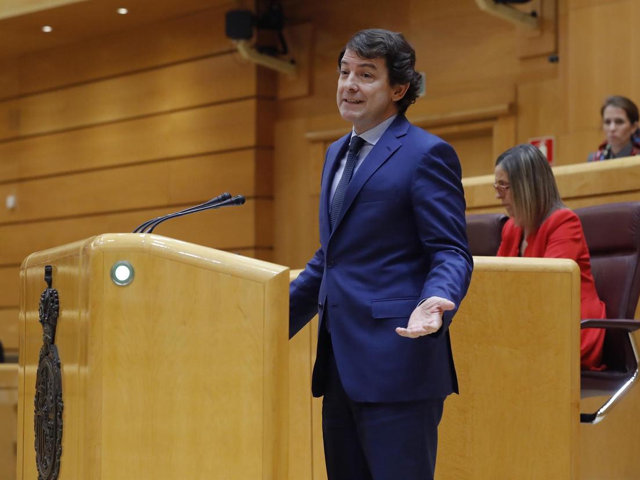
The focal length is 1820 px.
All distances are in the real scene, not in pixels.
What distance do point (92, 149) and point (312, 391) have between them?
11.7 m

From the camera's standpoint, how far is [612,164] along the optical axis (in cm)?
654

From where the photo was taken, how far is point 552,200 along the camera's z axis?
18.9 ft

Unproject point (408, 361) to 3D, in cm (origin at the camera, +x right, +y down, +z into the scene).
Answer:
(15, 21, 315)

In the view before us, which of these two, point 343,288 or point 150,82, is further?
point 150,82

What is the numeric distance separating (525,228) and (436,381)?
8.81 feet

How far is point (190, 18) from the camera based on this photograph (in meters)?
13.8

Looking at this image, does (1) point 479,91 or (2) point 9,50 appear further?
(2) point 9,50

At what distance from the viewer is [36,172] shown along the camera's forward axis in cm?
1568

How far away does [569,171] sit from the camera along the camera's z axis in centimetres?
671

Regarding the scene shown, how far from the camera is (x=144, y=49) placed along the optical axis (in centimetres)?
1431

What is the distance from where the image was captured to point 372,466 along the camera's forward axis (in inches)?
125

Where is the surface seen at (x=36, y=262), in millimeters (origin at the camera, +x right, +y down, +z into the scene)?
(-660, 51, 4227)

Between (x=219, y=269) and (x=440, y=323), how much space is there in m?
0.55

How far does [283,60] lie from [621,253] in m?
7.43

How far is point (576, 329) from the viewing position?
442 cm

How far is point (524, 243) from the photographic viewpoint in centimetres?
587

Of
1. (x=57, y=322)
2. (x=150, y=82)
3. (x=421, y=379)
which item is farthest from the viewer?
(x=150, y=82)

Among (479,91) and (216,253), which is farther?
(479,91)

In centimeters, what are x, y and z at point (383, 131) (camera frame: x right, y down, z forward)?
(12, -20, 344)

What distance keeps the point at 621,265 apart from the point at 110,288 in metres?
2.69

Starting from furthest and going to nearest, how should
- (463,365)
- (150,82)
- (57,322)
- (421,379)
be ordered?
(150,82) > (463,365) > (57,322) > (421,379)

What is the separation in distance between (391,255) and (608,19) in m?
6.72
